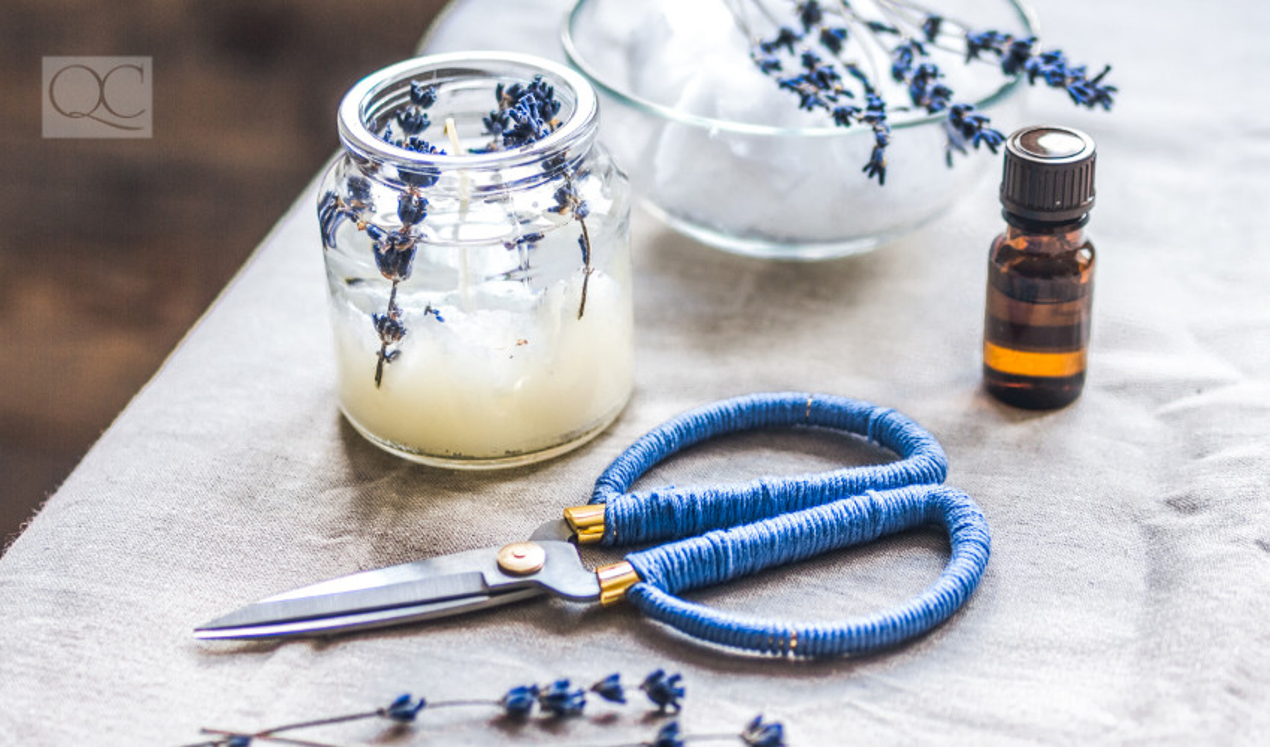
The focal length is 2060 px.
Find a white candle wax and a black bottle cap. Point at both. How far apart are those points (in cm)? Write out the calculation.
White candle wax: at (495, 371), depth: about 44.9 cm
Black bottle cap: at (1048, 174), depth: about 44.4 cm
Offset across the image: about 12.7 cm
Depth offset = 44.9 - 44.4 = 0.5 cm
Total distance = sqrt(offset across the image^2 + depth offset^2) = sqrt(12.7^2 + 0.5^2) = 12.7 cm
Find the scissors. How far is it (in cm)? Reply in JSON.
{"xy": [691, 547], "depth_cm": 42.1}
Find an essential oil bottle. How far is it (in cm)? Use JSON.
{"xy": [1040, 272], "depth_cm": 46.1}
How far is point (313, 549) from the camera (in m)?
0.438
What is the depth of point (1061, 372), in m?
0.473
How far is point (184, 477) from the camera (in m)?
0.459
